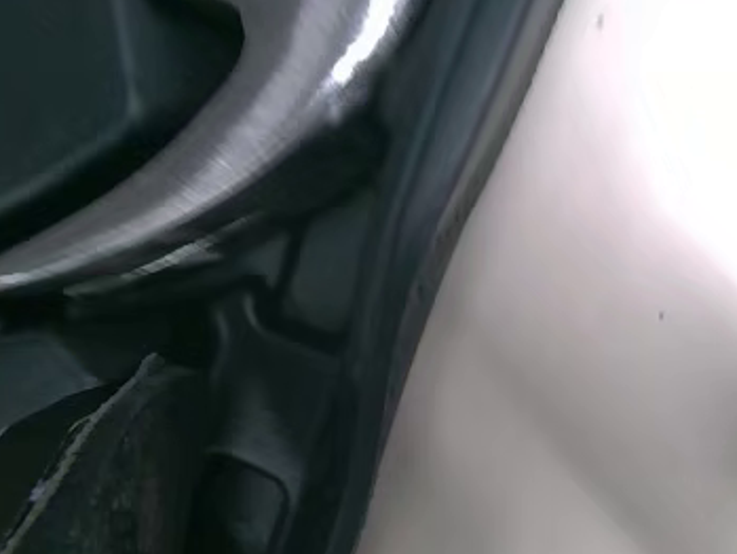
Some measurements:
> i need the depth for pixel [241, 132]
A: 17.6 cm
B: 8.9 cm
B
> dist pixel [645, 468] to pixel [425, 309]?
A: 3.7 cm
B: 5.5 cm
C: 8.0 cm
A
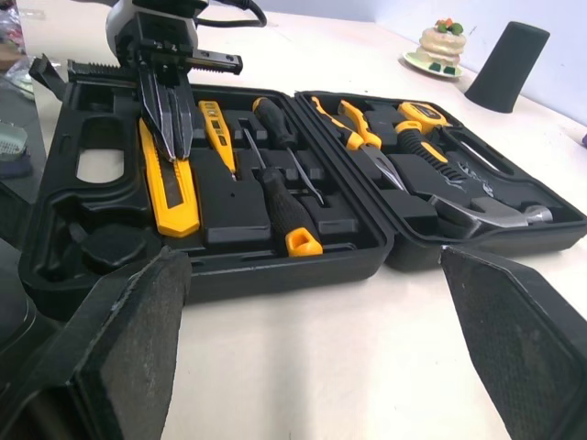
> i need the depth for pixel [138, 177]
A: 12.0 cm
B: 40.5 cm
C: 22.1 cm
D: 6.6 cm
C
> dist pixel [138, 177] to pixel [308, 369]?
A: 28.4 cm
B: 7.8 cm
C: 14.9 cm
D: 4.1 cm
C
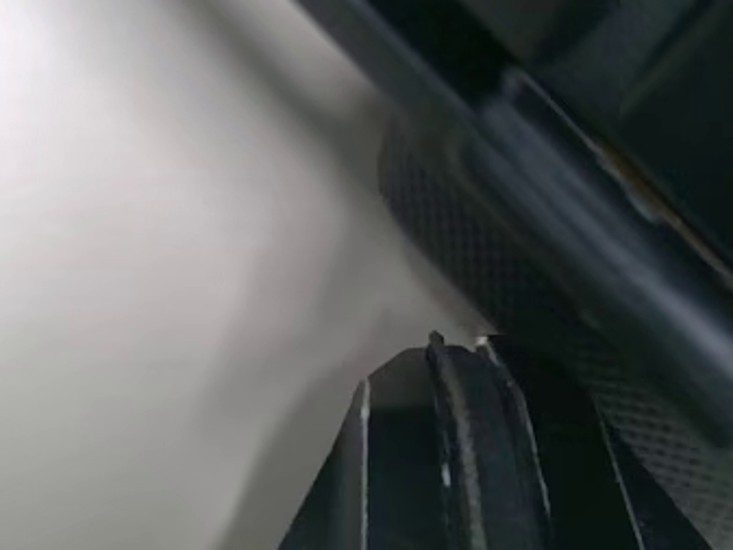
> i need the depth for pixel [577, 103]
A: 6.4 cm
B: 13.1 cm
A
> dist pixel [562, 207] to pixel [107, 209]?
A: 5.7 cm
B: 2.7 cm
A
